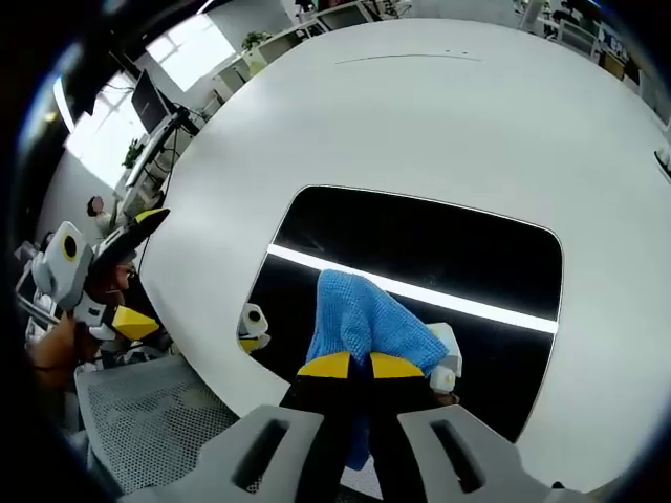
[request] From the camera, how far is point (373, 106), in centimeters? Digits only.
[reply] 23.1
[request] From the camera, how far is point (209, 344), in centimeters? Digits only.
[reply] 18.4
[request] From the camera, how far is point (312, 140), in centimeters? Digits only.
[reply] 23.8
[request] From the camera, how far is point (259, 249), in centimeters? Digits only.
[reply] 20.1
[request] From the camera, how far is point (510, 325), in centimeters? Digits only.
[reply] 10.5
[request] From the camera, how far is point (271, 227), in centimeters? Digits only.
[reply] 20.6
